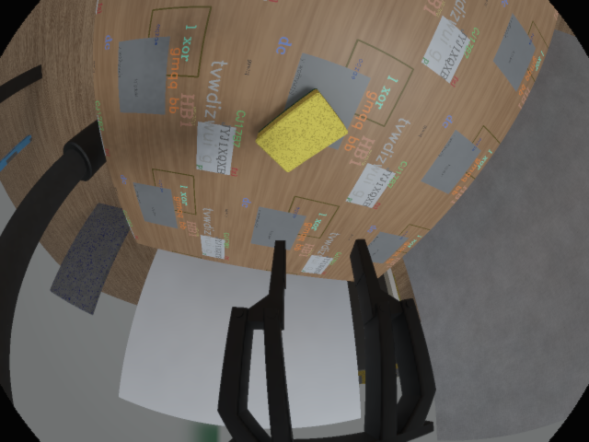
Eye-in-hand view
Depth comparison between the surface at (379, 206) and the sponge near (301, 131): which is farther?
The surface at (379, 206).
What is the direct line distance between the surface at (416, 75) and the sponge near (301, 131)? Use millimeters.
162 millimeters.
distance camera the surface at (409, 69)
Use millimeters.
174 millimeters.
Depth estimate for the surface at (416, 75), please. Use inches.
7.0 inches.
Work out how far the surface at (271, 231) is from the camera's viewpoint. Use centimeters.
38.5 centimeters.
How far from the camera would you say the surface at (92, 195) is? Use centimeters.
120.3 centimeters.
